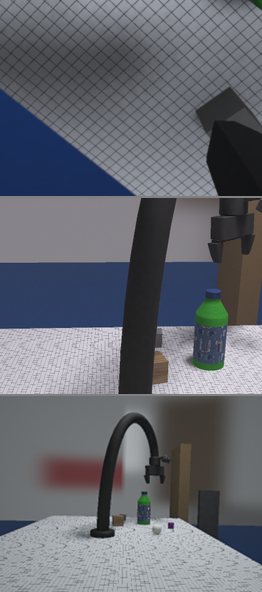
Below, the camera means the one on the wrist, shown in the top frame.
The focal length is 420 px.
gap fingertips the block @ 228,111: 23 centimeters
